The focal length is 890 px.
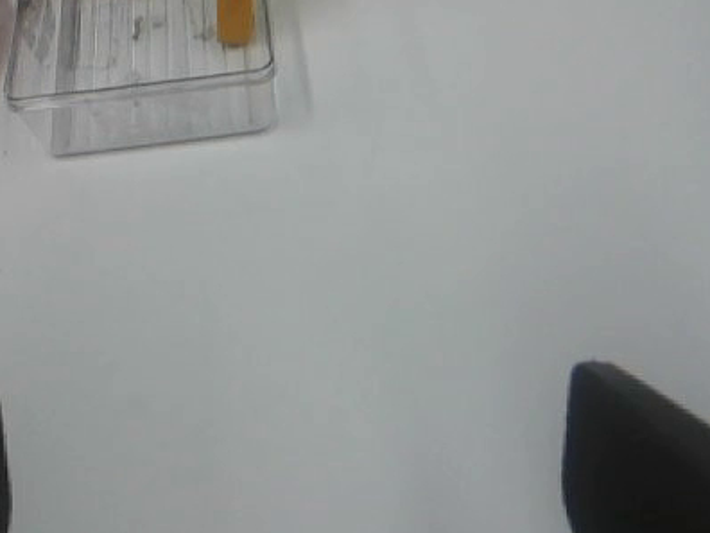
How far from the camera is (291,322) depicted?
0.398 m

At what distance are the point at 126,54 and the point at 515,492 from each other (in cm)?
31.0

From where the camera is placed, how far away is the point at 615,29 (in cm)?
49.1

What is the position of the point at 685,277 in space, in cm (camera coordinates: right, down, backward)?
(14.3, 0.4, -40.8)

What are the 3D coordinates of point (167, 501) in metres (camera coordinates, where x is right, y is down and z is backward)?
(-0.074, 0.093, -0.357)

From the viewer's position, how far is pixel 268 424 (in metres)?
0.374

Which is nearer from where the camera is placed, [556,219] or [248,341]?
[248,341]

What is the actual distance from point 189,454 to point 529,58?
0.272 meters

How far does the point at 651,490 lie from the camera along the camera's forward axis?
0.335ft

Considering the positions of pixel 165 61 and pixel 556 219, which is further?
pixel 165 61

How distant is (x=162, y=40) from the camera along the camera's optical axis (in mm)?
497

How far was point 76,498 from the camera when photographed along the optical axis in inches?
14.11

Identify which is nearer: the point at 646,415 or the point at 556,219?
the point at 646,415

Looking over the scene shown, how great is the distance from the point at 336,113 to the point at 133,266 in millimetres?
133

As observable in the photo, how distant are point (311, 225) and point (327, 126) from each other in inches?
2.47

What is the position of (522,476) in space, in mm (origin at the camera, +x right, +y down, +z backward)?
(64, 80, -362)

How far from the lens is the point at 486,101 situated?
46.6 centimetres

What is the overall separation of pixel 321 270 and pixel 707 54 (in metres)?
0.236

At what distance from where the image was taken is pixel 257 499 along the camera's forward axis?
1.173 ft

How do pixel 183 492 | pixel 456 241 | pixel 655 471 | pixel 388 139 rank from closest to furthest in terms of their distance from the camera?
1. pixel 655 471
2. pixel 183 492
3. pixel 456 241
4. pixel 388 139

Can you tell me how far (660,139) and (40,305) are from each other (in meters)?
0.307

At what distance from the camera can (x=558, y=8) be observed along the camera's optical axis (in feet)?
1.646

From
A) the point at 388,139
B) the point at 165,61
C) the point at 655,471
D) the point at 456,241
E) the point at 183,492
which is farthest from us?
the point at 165,61
